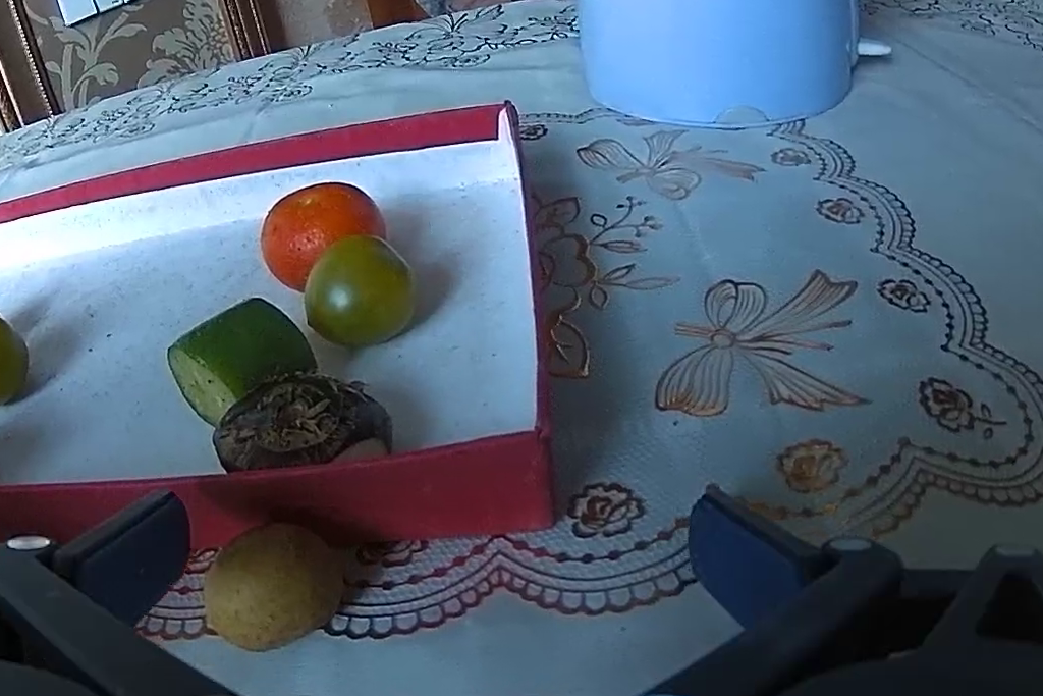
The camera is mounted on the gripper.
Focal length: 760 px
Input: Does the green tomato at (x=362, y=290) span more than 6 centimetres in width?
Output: no
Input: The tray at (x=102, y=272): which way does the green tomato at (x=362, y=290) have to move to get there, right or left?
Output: left
